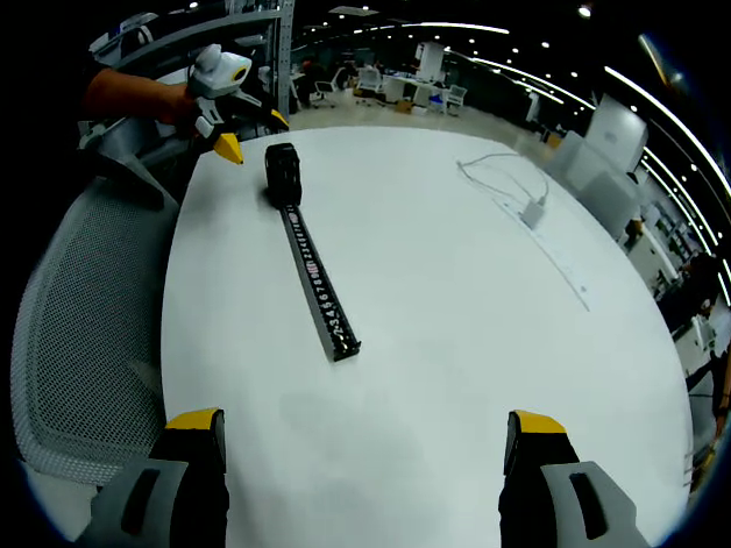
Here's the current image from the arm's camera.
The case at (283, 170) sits 0.31 metres from the camera.
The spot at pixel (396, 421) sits 0.17 metres from the camera.
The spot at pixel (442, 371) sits 0.20 metres from the camera.
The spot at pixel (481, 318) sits 0.24 metres from the camera.
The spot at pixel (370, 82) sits 3.37 metres from the camera.
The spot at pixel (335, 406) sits 0.18 metres from the camera.
